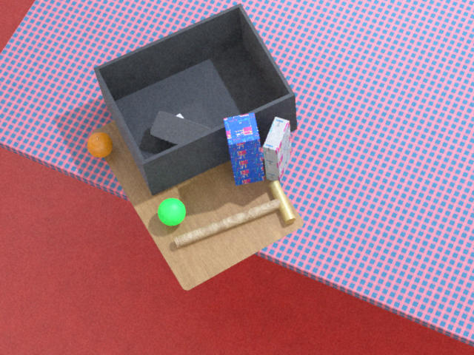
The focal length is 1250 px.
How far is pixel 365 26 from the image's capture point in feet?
10.69

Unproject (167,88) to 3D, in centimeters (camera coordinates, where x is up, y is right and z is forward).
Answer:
(22.9, -17.9, 321.5)

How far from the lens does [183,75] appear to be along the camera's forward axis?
323.0cm

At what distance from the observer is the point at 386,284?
293.4 centimetres

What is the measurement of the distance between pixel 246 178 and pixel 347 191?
0.816 feet

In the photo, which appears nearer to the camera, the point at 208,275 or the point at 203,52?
the point at 208,275

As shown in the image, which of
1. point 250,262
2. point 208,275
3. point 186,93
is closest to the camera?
point 208,275

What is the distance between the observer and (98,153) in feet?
10.18

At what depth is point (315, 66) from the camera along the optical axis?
321.5cm

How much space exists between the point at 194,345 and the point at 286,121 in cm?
102.7

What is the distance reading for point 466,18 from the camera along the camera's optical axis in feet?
10.65

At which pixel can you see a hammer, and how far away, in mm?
(243,217), 3012 mm

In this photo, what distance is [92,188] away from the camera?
157.02 inches

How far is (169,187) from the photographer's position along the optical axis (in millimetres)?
3087

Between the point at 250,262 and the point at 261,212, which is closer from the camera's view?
the point at 261,212

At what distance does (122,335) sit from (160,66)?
96.6 centimetres

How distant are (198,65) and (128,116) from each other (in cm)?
22.7

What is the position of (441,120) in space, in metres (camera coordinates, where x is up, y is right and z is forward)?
(0.141, 0.507, 3.118)
